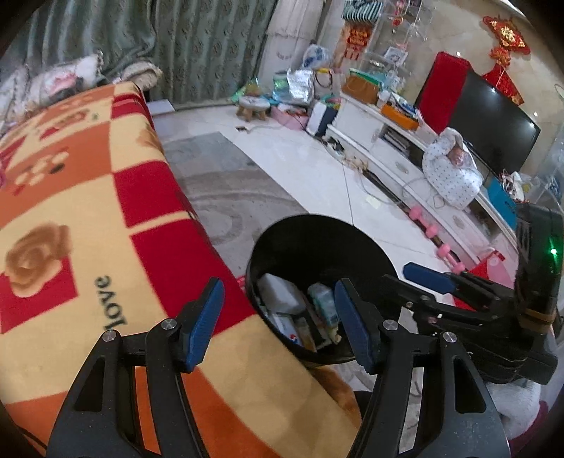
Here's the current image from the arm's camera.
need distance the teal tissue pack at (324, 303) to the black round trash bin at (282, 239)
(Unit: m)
Close to 0.146 m.
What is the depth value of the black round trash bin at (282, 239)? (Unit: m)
0.301 m.
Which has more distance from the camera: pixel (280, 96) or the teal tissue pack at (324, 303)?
My answer is pixel (280, 96).
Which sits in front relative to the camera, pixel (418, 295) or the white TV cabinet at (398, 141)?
Looks like pixel (418, 295).
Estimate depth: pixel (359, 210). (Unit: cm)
About 117.2 cm from the camera.
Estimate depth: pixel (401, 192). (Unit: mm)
About 1313 mm.
